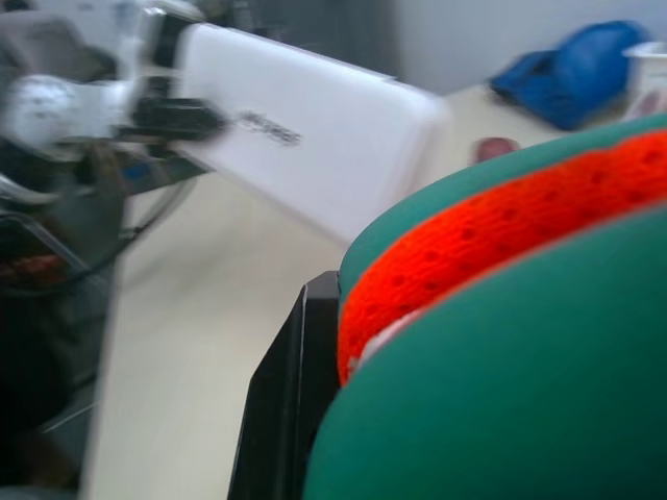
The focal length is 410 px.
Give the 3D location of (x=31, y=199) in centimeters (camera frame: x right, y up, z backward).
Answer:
(-25.9, 4.4, -35.5)

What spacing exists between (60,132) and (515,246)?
363 mm

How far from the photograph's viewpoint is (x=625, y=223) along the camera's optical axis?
0.177ft

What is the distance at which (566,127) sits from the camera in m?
0.58

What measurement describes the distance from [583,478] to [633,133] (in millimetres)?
49

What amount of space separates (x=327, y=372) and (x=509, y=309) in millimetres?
30

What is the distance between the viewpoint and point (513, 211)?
0.206ft

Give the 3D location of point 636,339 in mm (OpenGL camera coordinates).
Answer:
(37, -11, -49)

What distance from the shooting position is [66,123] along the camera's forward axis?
31.7cm

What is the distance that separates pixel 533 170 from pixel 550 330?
0.03 meters

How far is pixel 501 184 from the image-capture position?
0.211 feet

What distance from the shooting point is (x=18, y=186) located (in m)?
0.34

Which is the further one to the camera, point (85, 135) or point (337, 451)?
point (85, 135)

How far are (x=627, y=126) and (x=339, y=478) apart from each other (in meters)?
0.07

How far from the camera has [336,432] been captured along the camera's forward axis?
5.8 centimetres

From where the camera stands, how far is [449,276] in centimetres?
6.4

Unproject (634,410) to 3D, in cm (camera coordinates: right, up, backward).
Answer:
(3.6, -1.9, -4.8)

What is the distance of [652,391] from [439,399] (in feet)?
0.08

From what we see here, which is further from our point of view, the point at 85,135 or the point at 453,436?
the point at 85,135

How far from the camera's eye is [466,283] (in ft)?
0.20

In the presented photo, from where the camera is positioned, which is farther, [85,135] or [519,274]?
[85,135]
